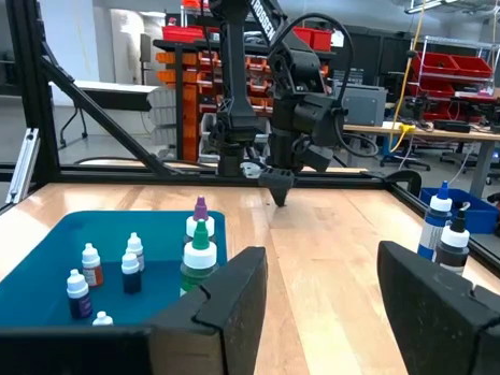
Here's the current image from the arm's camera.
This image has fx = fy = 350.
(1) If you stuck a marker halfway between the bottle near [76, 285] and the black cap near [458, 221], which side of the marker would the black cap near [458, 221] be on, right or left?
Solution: right
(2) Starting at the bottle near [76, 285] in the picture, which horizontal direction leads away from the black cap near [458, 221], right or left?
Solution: left
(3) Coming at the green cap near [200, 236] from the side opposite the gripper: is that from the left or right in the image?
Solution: left
